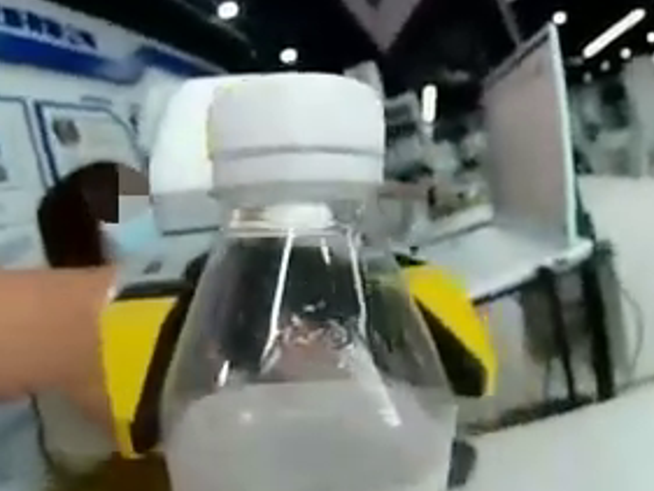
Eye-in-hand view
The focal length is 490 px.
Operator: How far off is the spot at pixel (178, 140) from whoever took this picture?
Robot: I'd estimate 19 centimeters.
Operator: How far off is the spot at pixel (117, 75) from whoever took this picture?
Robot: I'd estimate 251 centimeters.
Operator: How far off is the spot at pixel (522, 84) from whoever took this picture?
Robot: I'd estimate 59 centimeters.
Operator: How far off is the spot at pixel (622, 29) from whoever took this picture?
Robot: I'd estimate 427 centimeters.
